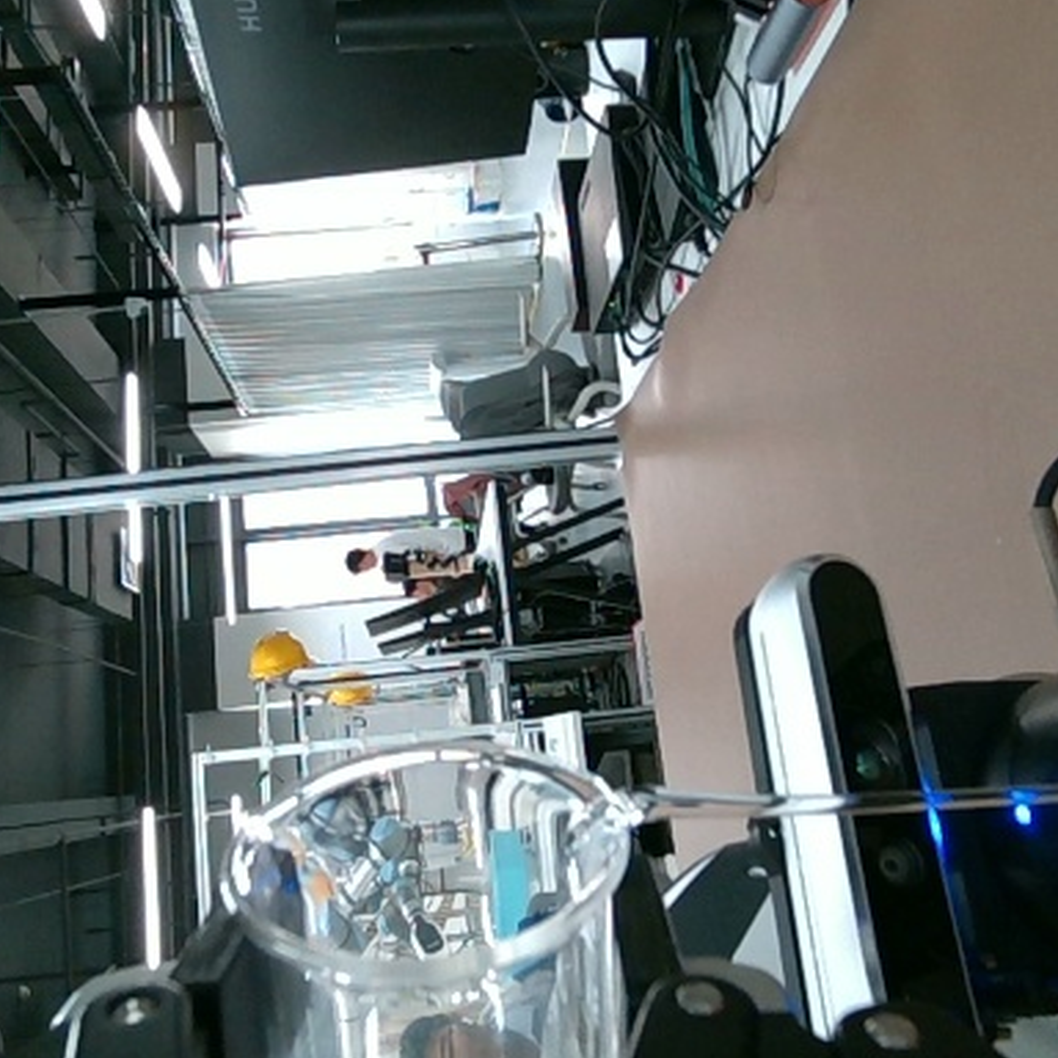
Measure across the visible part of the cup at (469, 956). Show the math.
Real span ≈ 4.3 cm
Edge pixels: (265, 956), (615, 956)
Span in the image = 615 - 265 = 350 px
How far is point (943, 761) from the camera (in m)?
0.238
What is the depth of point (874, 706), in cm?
22.3
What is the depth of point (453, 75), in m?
1.021
